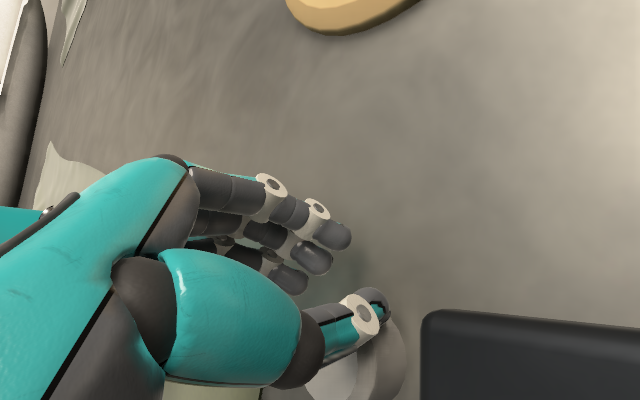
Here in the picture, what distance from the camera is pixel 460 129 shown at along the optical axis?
0.369 feet

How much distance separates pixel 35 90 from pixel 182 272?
1.201 m

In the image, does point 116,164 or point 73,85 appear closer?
point 116,164

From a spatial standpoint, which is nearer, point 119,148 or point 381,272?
point 381,272

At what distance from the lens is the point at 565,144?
9.2 cm

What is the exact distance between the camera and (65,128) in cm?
65.1

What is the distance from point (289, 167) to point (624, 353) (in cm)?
13.1

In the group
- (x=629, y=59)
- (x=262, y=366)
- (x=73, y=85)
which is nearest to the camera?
(x=262, y=366)

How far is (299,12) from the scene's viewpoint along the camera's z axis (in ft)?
0.579

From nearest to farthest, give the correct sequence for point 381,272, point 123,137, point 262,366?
point 262,366
point 381,272
point 123,137

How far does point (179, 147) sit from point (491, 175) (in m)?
0.220

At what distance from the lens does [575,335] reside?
6.6 cm

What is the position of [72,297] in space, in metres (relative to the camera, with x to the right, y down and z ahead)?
(-0.030, 0.012, 0.046)

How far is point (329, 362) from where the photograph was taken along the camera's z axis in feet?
0.263

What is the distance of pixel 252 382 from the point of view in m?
0.064

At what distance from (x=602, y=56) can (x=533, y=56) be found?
1.6 centimetres

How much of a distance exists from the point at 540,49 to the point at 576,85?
0.015m

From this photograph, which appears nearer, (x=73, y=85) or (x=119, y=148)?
(x=119, y=148)

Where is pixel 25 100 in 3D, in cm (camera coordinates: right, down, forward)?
(-72.8, -24.6, 95.1)

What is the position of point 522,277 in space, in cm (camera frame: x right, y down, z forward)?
(4.9, 1.9, 9.3)

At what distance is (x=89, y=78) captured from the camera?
57.2 cm

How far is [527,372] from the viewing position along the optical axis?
0.069m

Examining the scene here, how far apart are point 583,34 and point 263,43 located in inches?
6.10
